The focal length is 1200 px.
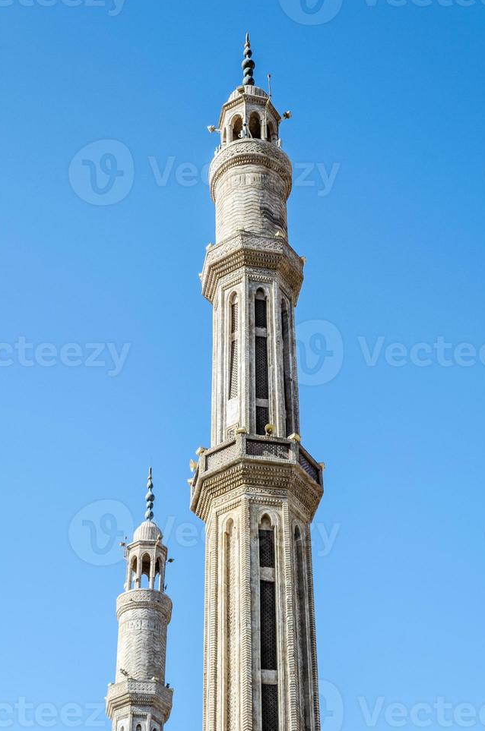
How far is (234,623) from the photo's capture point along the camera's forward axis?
27.6 meters

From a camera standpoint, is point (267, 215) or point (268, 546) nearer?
point (268, 546)

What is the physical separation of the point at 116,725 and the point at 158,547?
7661 millimetres

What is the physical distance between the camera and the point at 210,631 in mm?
27869

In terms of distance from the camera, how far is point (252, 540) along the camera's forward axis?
93.5ft

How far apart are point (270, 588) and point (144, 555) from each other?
2269 cm

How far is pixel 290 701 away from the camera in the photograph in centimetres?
2639

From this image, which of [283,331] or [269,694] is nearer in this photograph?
[269,694]

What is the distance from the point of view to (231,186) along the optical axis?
35.2 meters

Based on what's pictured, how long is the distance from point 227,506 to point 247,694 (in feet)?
16.3

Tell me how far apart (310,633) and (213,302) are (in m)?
10.3

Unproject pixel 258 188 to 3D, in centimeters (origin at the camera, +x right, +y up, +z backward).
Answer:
(45, 517, -3496)

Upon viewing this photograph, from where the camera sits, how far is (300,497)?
30240 millimetres

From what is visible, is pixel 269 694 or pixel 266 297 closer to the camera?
pixel 269 694

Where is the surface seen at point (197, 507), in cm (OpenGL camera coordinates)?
(-116, -365, -3072)

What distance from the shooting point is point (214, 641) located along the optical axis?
27.7 meters

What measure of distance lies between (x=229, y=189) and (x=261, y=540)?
11392 mm

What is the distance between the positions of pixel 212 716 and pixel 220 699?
0.41 meters

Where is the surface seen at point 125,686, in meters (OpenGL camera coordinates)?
(-4.49, -12.29, -45.80)

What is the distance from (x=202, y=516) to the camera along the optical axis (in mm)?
30709

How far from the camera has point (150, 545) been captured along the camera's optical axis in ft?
166
